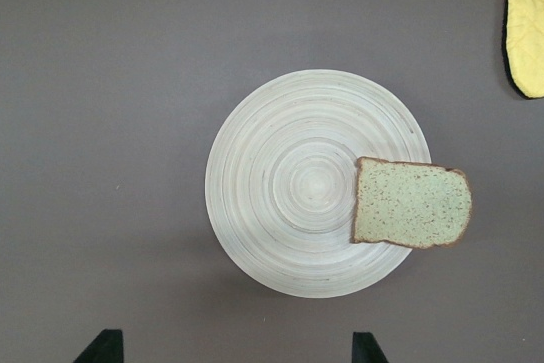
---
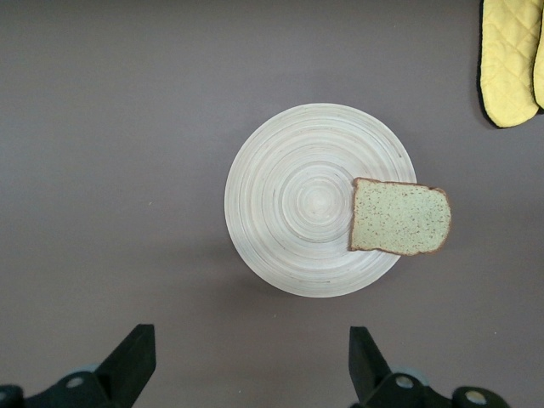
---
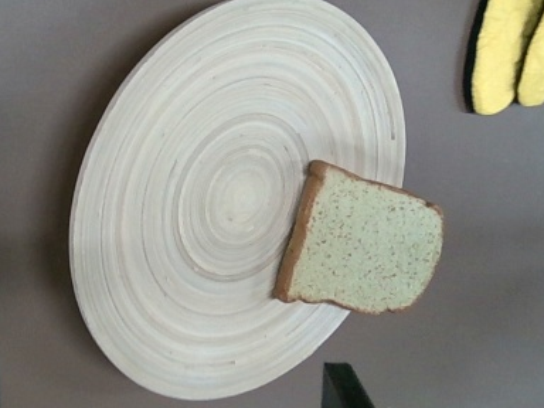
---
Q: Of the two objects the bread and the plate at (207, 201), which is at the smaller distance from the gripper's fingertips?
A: plate
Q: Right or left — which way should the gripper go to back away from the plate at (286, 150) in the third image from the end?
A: left
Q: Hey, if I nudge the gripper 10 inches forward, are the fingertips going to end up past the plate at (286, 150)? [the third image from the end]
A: No
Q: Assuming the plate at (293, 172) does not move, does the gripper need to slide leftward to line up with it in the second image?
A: No
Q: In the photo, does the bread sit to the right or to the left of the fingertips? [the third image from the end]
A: right
